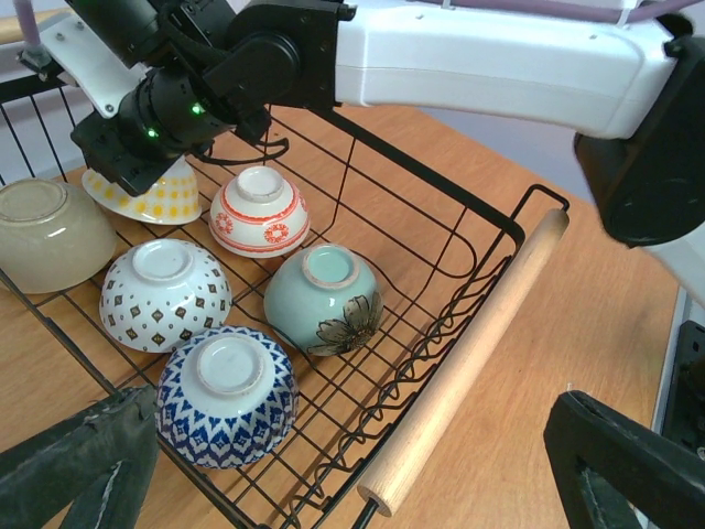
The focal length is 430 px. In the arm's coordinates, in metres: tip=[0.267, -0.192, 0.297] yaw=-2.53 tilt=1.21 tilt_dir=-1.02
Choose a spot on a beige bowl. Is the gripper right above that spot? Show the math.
Beige bowl: pixel (57, 237)
Going straight down, the gripper lands: below the image
Error right in the image ≈ -0.228 m
Error up in the image ≈ 0.227 m
Image right, in the arm's axes = (cos(yaw), sin(yaw)) = (cos(-2.53), sin(-2.53)) = (-0.819, -0.574)
Image up, in the arm's axes = (-sin(yaw), cos(yaw)) = (0.574, -0.819)
Move = error right × image right + error up × image up = -0.228 × (-0.819, -0.574) + 0.227 × (0.574, -0.819) = (0.317, -0.055) m
Target = tip + move = (0.267, -0.192) + (0.317, -0.055) = (0.584, -0.247) m
Distance to move = √(0.317² + (-0.055)²) = 0.322 m
Lined up (within 0.02 m)? 0.322 ≥ 0.02, so no
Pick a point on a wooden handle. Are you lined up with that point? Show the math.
Wooden handle: pixel (390, 476)
Going straight down, the gripper lands: below the image
Error right in the image ≈ 0.033 m
Error up in the image ≈ 0.016 m
Image right, in the arm's axes = (cos(yaw), sin(yaw)) = (cos(-2.53), sin(-2.53)) = (-0.819, -0.574)
Image up, in the arm's axes = (-sin(yaw), cos(yaw)) = (0.574, -0.819)
Move = error right × image right + error up × image up = 0.033 × (-0.819, -0.574) + 0.016 × (0.574, -0.819) = (-0.018, -0.032) m
Target = tip + move = (0.267, -0.192) + (-0.018, -0.032) = (0.249, -0.224) m
Distance to move = √((-0.018)² + (-0.032)²) = 0.037 m
Lined up (within 0.02 m)? 0.037 ≥ 0.02, so no
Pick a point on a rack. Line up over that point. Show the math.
Rack: pixel (432, 292)
Going straight down, the gripper lands: below the image
Error right in the image ≈ 0.143 m
Error up in the image ≈ 0.282 m
Image right, in the arm's axes = (cos(yaw), sin(yaw)) = (cos(-2.53), sin(-2.53)) = (-0.819, -0.574)
Image up, in the arm's axes = (-sin(yaw), cos(yaw)) = (0.574, -0.819)
Move = error right × image right + error up × image up = 0.143 × (-0.819, -0.574) + 0.282 × (0.574, -0.819) = (0.045, -0.313) m
Target = tip + move = (0.267, -0.192) + (0.045, -0.313) = (0.312, -0.505) m
Distance to move = √(0.045² + (-0.313)²) = 0.316 m
Lined up to begin with (within 0.02 m)? 0.316 ≥ 0.02, so no
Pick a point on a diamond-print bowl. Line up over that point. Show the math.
Diamond-print bowl: pixel (165, 292)
Going straight down, the gripper lands: below the image
Error right in the image ≈ -0.125 m
Error up in the image ≈ 0.186 m
Image right, in the arm's axes = (cos(yaw), sin(yaw)) = (cos(-2.53), sin(-2.53)) = (-0.819, -0.574)
Image up, in the arm's axes = (-sin(yaw), cos(yaw)) = (0.574, -0.819)
Move = error right × image right + error up × image up = -0.125 × (-0.819, -0.574) + 0.186 × (0.574, -0.819) = (0.209, -0.081) m
Target = tip + move = (0.267, -0.192) + (0.209, -0.081) = (0.476, -0.273) m
Distance to move = √(0.209² + (-0.081)²) = 0.224 m
Lined up to begin with (within 0.02 m)? 0.224 ≥ 0.02, so no
